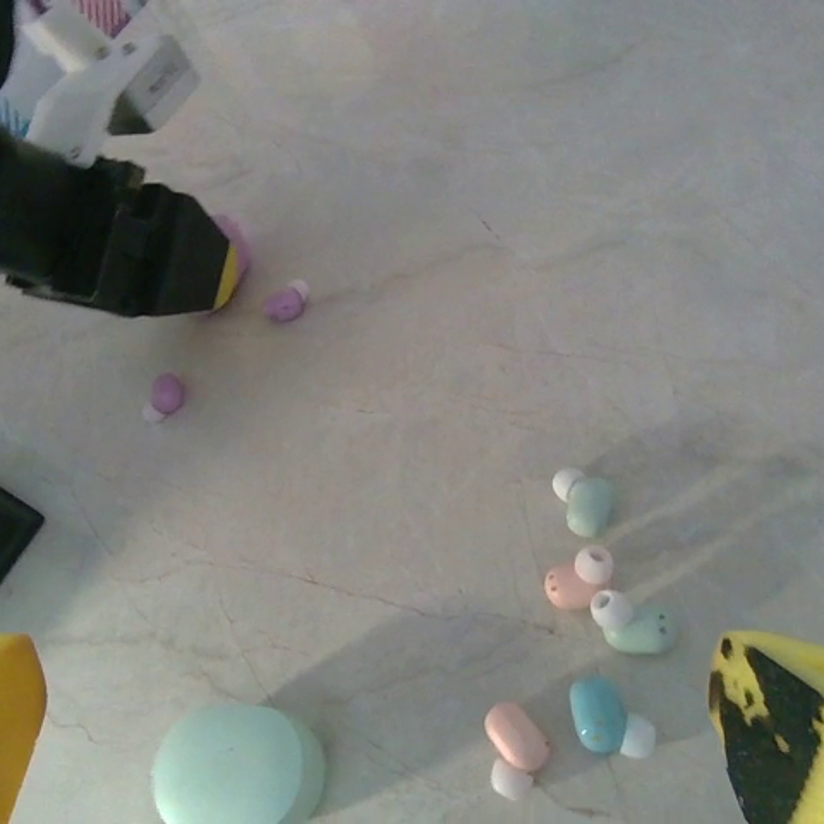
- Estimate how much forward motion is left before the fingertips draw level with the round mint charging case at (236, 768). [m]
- 0.082 m
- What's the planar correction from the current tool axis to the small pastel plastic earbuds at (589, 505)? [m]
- 0.078 m right, 0.063 m down
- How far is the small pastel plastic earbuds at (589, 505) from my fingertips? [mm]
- 167 mm
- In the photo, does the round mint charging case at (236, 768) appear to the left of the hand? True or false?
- true
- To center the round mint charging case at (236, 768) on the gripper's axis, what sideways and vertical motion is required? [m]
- 0.045 m left, 0.134 m down
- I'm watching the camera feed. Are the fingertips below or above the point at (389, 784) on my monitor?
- above
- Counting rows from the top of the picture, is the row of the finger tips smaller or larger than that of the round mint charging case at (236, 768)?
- smaller
